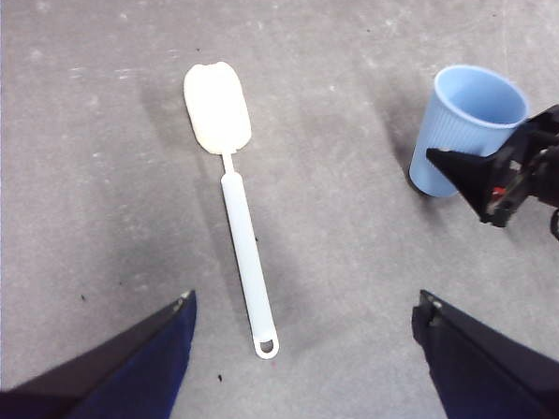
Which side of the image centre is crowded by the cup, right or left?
right

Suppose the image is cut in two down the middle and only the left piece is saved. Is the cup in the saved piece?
no

